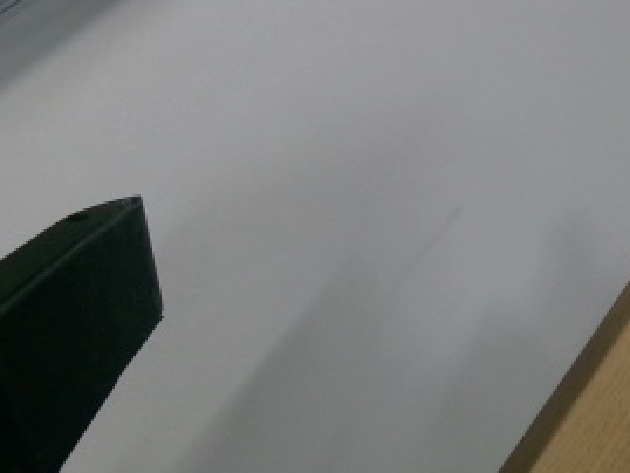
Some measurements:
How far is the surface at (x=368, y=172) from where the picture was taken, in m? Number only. 0.148
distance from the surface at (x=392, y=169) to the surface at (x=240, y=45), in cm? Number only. 8.0
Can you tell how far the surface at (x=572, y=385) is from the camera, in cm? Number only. 12.0
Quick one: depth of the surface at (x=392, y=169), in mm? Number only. 147
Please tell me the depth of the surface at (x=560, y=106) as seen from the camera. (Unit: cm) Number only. 14.5
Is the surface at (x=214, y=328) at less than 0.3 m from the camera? yes
